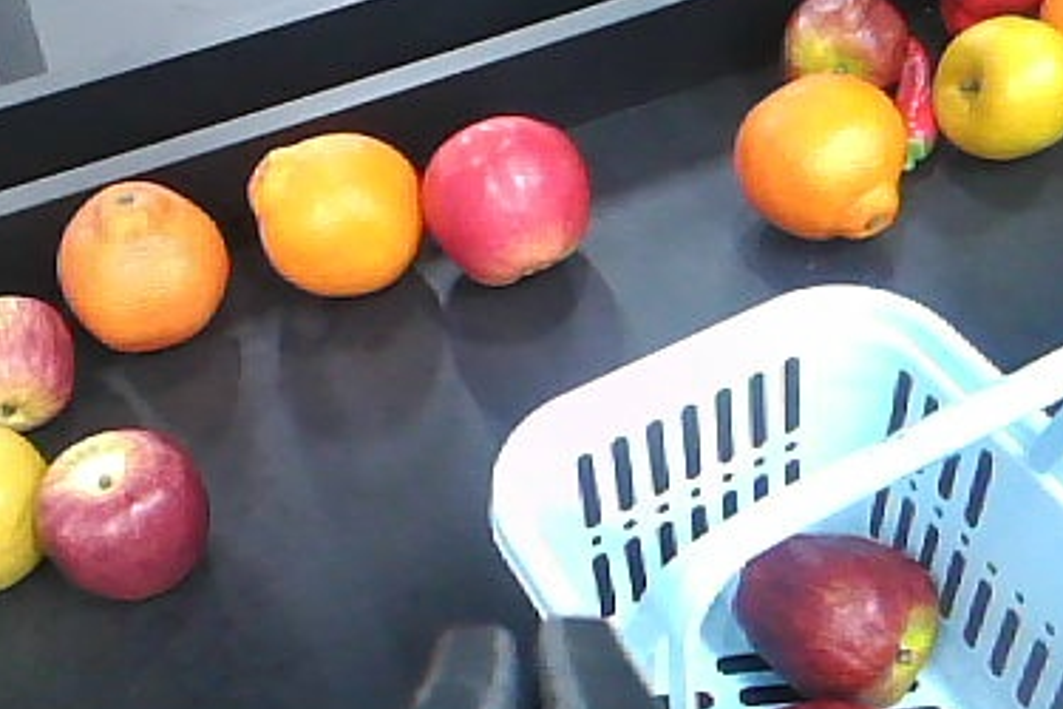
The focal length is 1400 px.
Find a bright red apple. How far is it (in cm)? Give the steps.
Pixel: (123, 497)
Edges: (38, 514), (208, 514)
Size in pixels = 208 − 38 = 170 px
Actual size ≈ 7.6 cm
Depth = focal length × actual size ÷ size in pixels = 1400 × 7.6 ÷ 170 = 62.6 cm
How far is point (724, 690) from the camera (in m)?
0.617
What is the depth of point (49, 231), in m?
0.811
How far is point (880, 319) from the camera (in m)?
0.563
